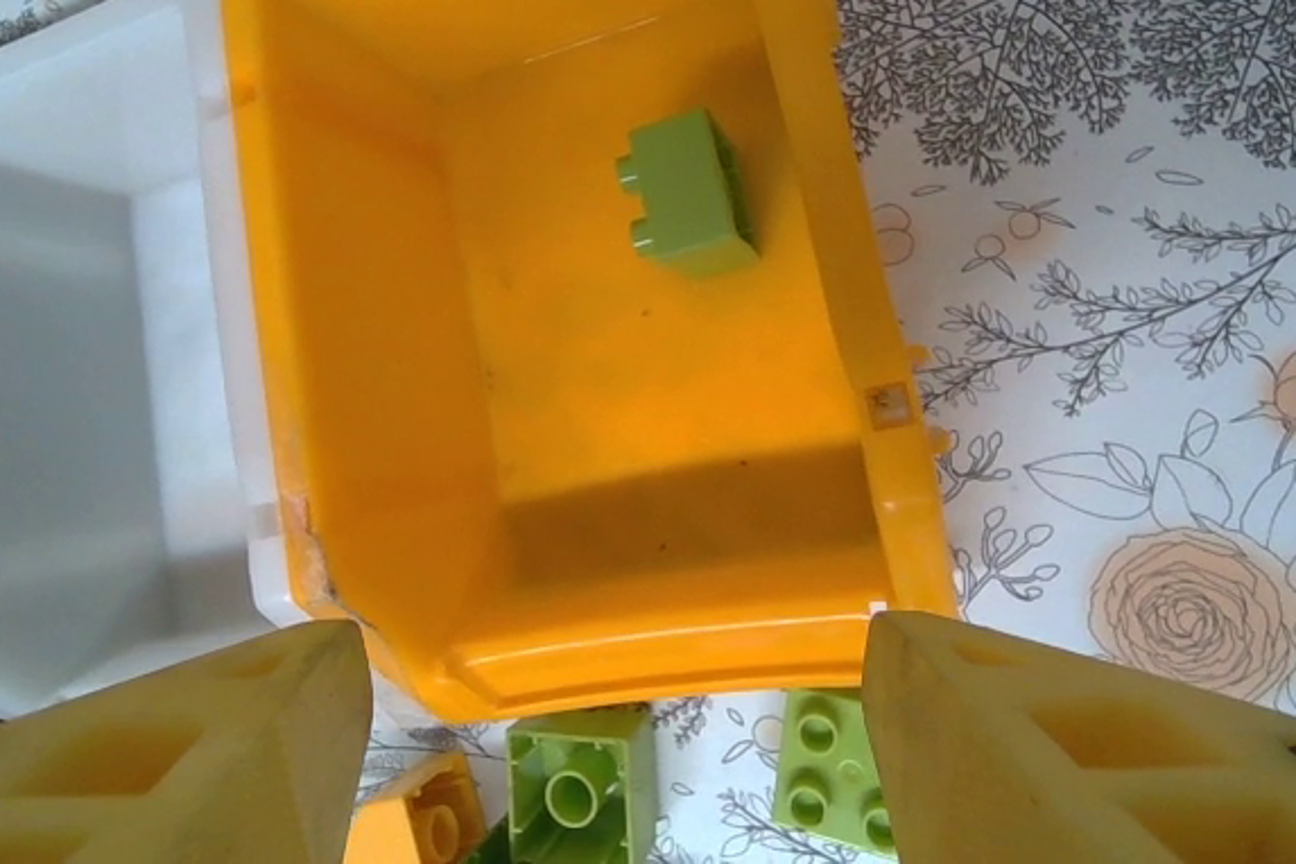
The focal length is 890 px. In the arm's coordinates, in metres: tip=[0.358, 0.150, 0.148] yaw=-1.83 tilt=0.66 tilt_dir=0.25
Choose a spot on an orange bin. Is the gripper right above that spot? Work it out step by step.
Orange bin: at (586, 473)
Spot straight below the gripper: (800, 527)
Error right in the picture ~ -0.055 m
Error up in the picture ~ 0.012 m
Picture right, in the arm's axes = (cos(yaw), sin(yaw)) = (cos(-1.83), sin(-1.83)) = (-0.256, -0.967)
Picture up, in the arm's axes = (-sin(yaw), cos(yaw)) = (0.967, -0.256)
Move = error right * picture right + error up * picture up = -0.055 * (-0.256, -0.967) + 0.012 * (0.967, -0.256) = (0.026, 0.050) m
Target = tip + move = (0.358, 0.150) + (0.026, 0.050) = (0.384, 0.200) m
Distance to move = sqrt(0.026**2 + 0.050**2) = 0.056 m
Lined up (within 0.02 m)? 0.056 >= 0.02, so no
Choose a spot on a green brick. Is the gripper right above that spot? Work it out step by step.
Green brick: at (582, 767)
Spot straight below the gripper: (800, 527)
Error right in the picture ~ -0.051 m
Error up in the picture ~ -0.056 m
Picture right, in the arm's axes = (cos(yaw), sin(yaw)) = (cos(-1.83), sin(-1.83)) = (-0.256, -0.967)
Picture up, in the arm's axes = (-sin(yaw), cos(yaw)) = (0.967, -0.256)
Move = error right * picture right + error up * picture up = -0.051 * (-0.256, -0.967) + (-0.056) * (0.967, -0.256) = (-0.041, 0.064) m
Target = tip + move = (0.358, 0.150) + (-0.041, 0.064) = (0.317, 0.214) m
Distance to move = sqrt((-0.041)**2 + 0.064**2) = 0.076 m
Lined up (within 0.02 m)? 0.076 >= 0.02, so no
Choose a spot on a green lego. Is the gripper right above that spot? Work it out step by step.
Green lego: at (677, 163)
Spot straight below the gripper: (800, 527)
Error right in the picture ~ -0.019 m
Error up in the picture ~ 0.083 m
Picture right, in the arm's axes = (cos(yaw), sin(yaw)) = (cos(-1.83), sin(-1.83)) = (-0.256, -0.967)
Picture up, in the arm's axes = (-sin(yaw), cos(yaw)) = (0.967, -0.256)
Move = error right * picture right + error up * picture up = -0.019 * (-0.256, -0.967) + 0.083 * (0.967, -0.256) = (0.085, -0.003) m
Target = tip + move = (0.358, 0.150) + (0.085, -0.003) = (0.443, 0.147) m
Distance to move = sqrt(0.085**2 + (-0.003)**2) = 0.085 m
Lined up (within 0.02 m)? 0.085 >= 0.02, so no
